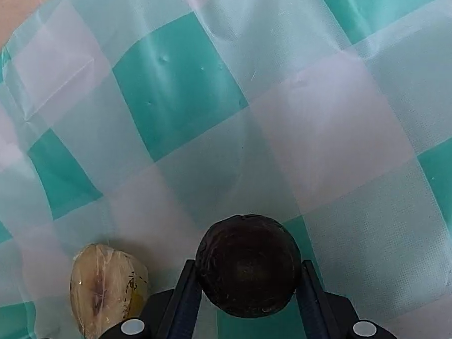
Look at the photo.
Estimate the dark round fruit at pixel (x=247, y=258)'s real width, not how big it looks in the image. 3.9cm, roughly.
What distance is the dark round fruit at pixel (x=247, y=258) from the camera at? Roughly 11.0cm from the viewpoint.
